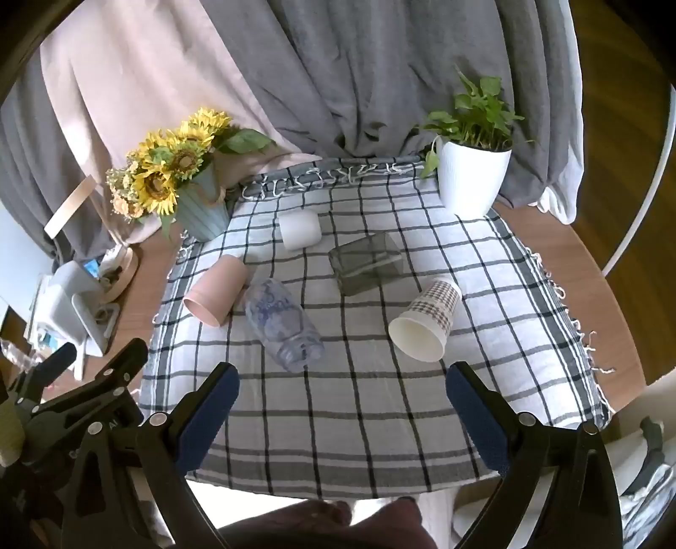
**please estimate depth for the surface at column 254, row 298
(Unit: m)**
About 0.316 m.

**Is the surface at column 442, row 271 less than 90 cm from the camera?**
Yes.

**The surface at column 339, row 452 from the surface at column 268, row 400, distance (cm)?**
About 11.1 cm.

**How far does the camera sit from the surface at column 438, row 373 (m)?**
About 0.290 m.

